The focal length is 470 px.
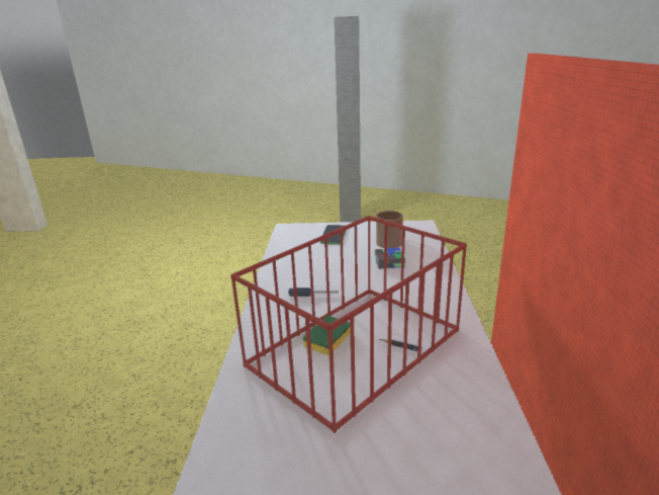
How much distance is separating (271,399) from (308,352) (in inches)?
6.56

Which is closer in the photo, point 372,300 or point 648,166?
point 372,300

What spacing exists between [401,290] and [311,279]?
23.1 cm

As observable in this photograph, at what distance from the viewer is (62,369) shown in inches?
80.03

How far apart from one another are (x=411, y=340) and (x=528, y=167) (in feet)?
2.480

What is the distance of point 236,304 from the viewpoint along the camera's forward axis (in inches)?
34.77

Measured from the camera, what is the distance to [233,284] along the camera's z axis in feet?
2.841

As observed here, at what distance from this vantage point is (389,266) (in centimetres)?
131.9

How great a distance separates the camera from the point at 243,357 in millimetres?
935

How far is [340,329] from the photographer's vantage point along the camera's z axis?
1013 millimetres

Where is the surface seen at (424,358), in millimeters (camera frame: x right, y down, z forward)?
(191, 224, 942)

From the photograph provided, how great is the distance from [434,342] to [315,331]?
0.818 ft

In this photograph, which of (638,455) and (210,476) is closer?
(210,476)

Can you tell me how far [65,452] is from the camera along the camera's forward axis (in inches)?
63.57

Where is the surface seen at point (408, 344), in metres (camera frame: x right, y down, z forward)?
(0.166, 0.203, 0.976)

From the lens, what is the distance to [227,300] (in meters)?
2.533

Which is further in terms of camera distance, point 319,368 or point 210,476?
point 319,368

